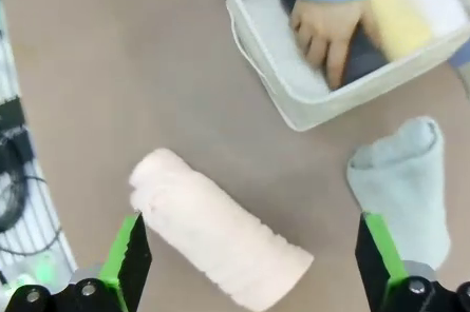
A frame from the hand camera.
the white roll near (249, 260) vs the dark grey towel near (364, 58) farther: dark grey towel
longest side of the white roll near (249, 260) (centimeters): 21.8
